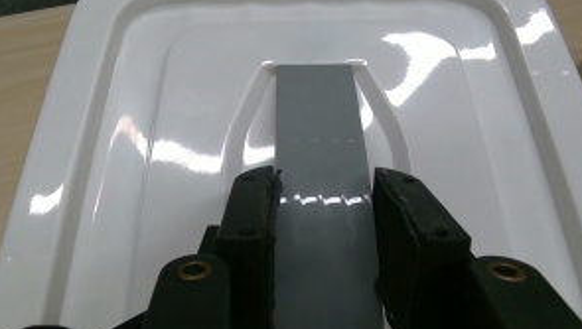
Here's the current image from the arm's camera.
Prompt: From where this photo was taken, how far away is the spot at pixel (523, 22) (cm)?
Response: roughly 15.0 centimeters

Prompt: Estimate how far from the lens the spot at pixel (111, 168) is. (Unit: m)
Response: roughly 0.125 meters

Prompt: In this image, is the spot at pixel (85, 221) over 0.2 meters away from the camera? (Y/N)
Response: N

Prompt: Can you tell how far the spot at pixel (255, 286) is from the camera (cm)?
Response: roughly 7.6 centimeters

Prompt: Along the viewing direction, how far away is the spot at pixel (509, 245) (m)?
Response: roughly 0.109 meters

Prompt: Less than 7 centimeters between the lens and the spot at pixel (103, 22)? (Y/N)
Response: N

